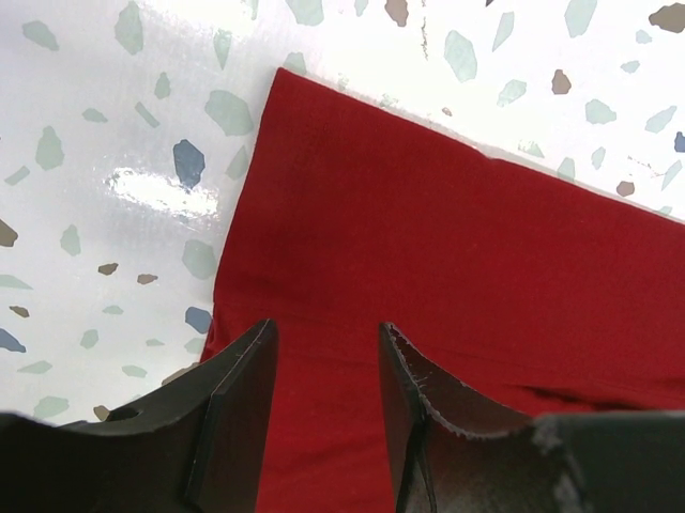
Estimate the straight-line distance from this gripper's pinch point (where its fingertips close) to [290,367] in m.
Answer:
0.071

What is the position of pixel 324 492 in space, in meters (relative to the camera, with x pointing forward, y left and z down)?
(0.250, 0.015, 0.140)

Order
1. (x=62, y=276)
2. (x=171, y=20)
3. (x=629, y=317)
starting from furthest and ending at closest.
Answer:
(x=629, y=317)
(x=62, y=276)
(x=171, y=20)

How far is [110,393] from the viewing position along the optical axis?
0.208 m

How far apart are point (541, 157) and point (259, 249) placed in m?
0.136

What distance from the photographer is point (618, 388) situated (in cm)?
24.9

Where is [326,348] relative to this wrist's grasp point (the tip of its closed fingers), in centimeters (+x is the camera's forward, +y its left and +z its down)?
(6.0, 0.3, 2.0)

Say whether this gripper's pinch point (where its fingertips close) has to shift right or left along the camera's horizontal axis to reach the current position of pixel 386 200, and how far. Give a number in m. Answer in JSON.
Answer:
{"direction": "right", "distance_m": 0.025}

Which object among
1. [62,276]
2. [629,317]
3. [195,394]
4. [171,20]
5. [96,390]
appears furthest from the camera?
[629,317]

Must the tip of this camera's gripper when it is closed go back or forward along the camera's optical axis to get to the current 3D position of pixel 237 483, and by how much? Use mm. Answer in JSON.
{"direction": "back", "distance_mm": 57}

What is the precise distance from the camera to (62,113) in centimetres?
15.8

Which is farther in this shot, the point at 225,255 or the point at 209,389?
the point at 225,255

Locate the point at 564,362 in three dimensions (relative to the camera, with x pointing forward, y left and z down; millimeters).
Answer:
(236, -123, 59)

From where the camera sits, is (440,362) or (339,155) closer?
(339,155)

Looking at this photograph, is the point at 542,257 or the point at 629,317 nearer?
the point at 542,257

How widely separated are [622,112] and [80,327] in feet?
0.883

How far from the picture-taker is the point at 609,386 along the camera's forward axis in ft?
0.812

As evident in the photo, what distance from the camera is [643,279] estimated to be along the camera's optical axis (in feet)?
0.728

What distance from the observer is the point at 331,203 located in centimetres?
18.3

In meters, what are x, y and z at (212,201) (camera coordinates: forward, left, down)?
(0.179, 0.059, -0.025)

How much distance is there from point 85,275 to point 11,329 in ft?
0.148

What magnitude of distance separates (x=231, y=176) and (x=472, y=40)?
0.114 metres

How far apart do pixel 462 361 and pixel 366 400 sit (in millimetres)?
56

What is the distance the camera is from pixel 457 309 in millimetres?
212

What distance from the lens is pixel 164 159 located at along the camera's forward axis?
17.0 centimetres

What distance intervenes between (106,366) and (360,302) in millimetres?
128

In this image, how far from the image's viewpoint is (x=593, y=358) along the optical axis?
239 millimetres
